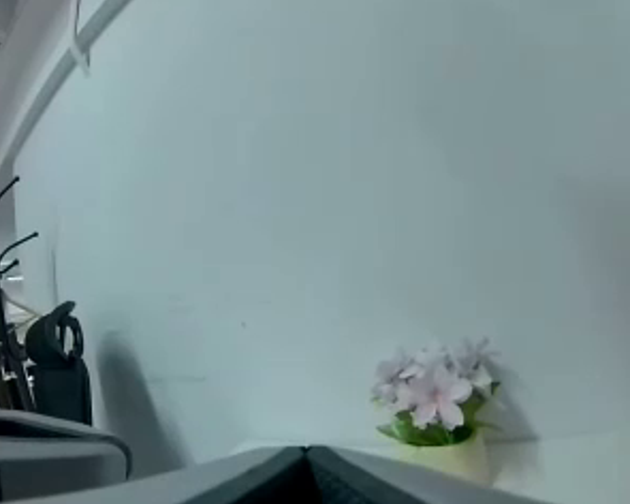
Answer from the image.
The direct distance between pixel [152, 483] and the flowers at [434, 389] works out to 339 mm.
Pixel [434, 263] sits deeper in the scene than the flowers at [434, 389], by 148 mm.
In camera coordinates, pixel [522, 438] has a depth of 409 mm.
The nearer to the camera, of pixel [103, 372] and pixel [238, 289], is pixel [238, 289].
